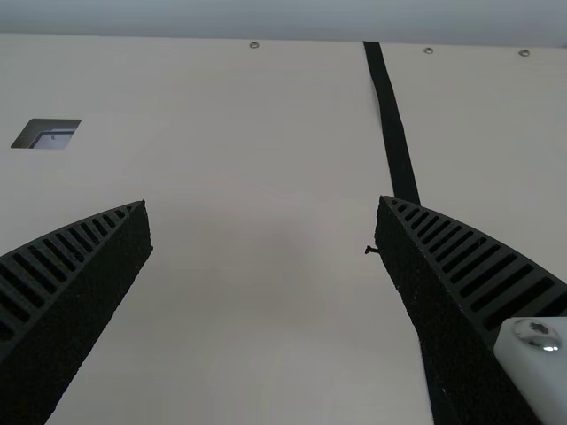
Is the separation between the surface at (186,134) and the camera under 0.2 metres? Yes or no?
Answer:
no
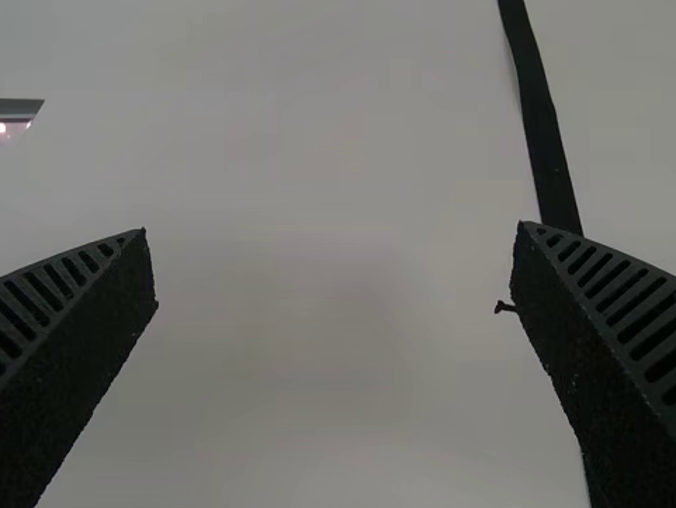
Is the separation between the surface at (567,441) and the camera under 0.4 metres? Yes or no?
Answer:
yes
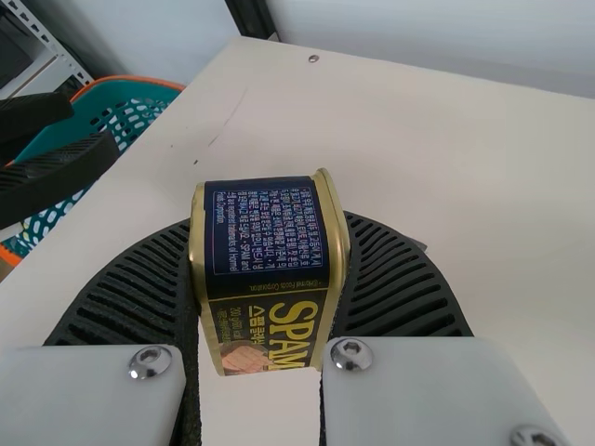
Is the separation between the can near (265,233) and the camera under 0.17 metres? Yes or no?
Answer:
yes
